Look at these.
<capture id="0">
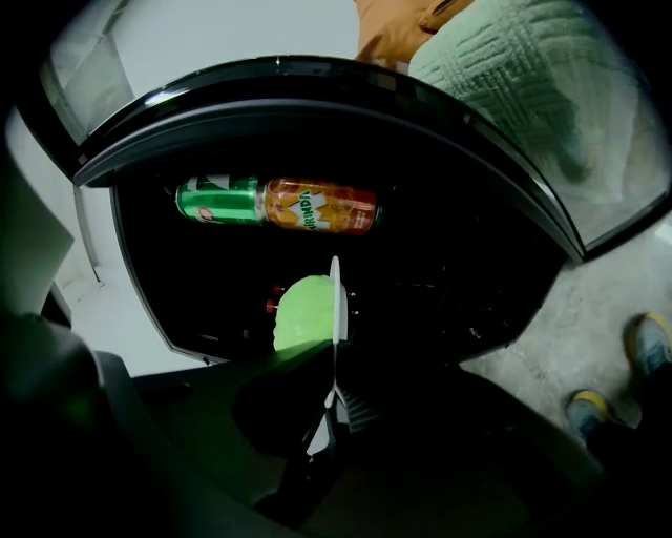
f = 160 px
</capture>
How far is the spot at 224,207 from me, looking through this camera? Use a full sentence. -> Measured from the camera, the spot at 224,207 is 9.4 cm away.
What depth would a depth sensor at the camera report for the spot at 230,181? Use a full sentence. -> The distance between the lens and the spot at 230,181 is 8.8 cm.
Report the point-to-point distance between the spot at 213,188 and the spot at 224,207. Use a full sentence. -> The segment joining the spot at 213,188 and the spot at 224,207 has a length of 1.6 cm.
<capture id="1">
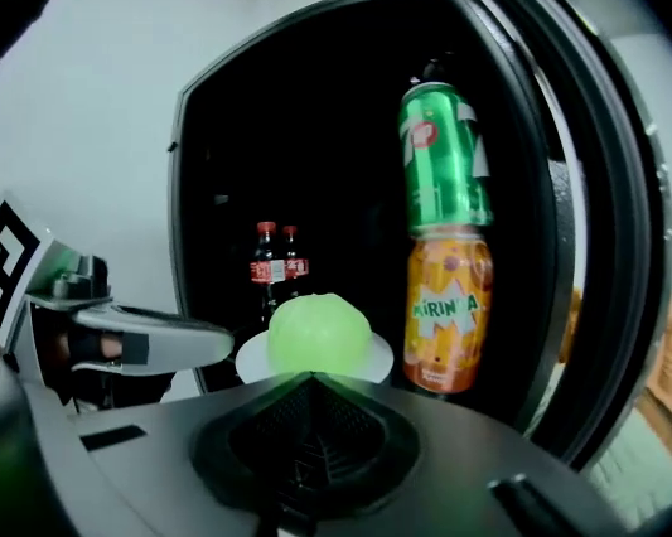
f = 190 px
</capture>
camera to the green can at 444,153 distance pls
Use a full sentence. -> The distance from the camera to the green can at 444,153 is 11.0 cm.
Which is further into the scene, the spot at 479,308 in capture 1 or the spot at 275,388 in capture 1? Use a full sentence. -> Depth comparison of the spot at 479,308 in capture 1 and the spot at 275,388 in capture 1: the farther is the spot at 479,308 in capture 1.
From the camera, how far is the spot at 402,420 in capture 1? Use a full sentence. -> From where the picture was taken, the spot at 402,420 in capture 1 is about 5.6 cm away.
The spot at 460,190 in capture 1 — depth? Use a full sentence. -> The spot at 460,190 in capture 1 sits 10.9 cm from the camera.
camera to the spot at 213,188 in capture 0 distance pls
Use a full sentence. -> The camera is separated from the spot at 213,188 in capture 0 by 8.7 cm.
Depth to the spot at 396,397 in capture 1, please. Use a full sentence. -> From where the picture was taken, the spot at 396,397 in capture 1 is about 7.3 cm away.
